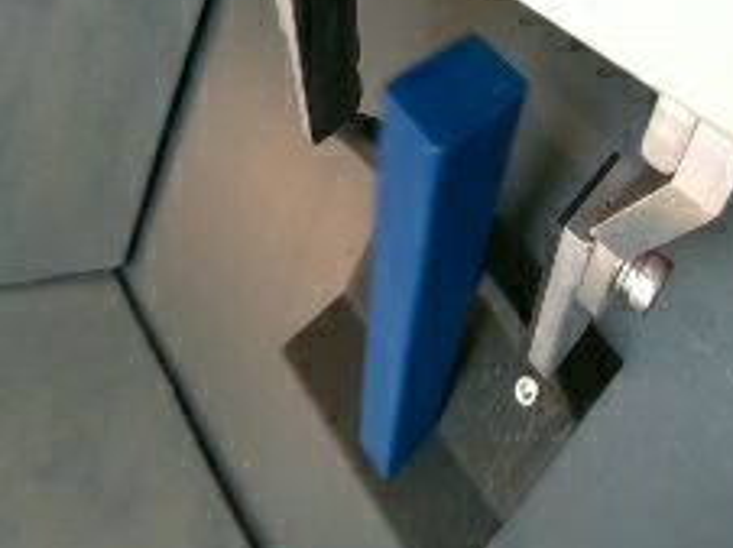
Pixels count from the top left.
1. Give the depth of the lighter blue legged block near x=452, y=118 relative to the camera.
4.5 inches
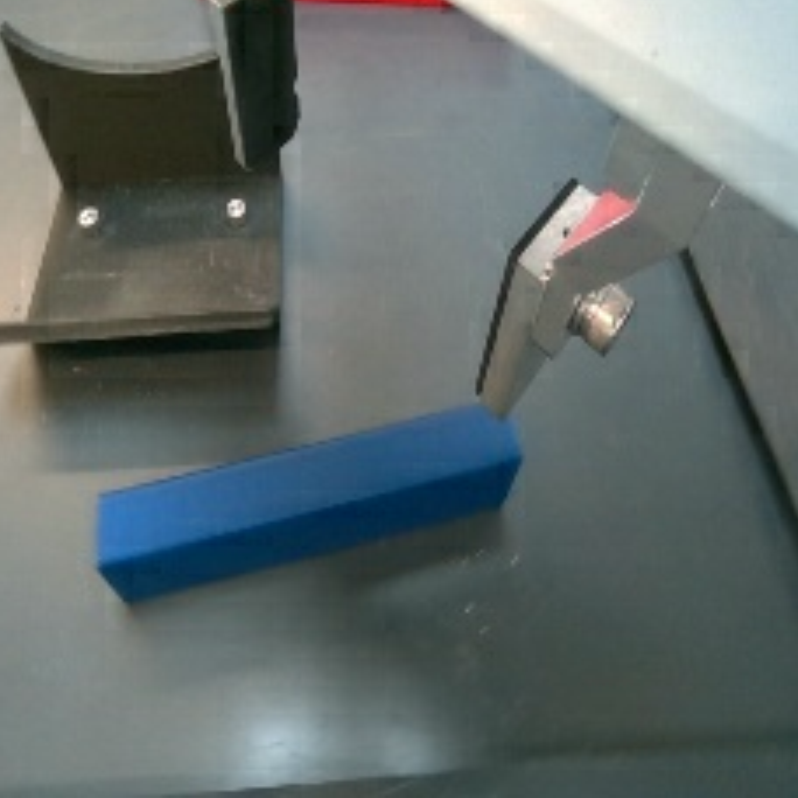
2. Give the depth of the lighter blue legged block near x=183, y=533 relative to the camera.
7.2 inches
